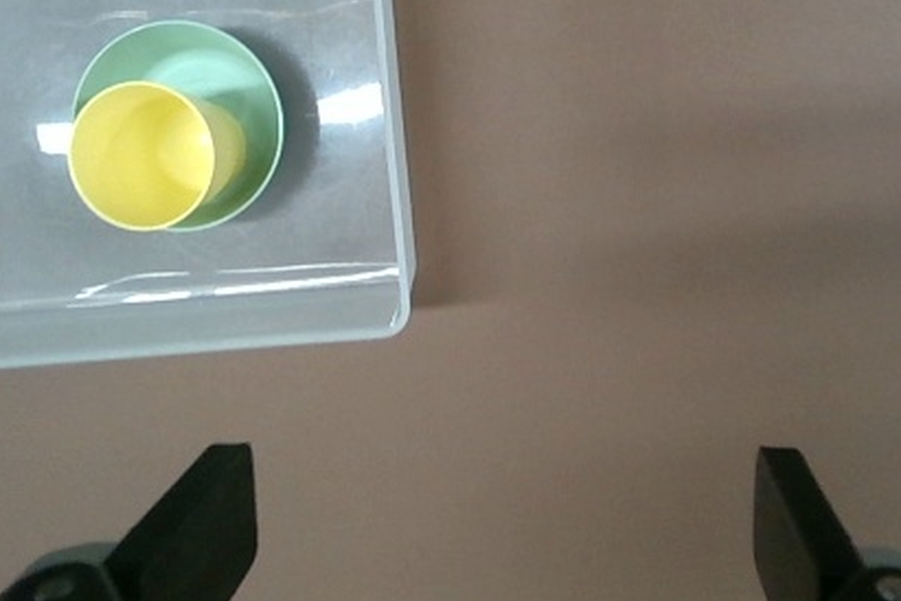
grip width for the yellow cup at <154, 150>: 8.4 centimetres
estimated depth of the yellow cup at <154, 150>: 49.6 centimetres
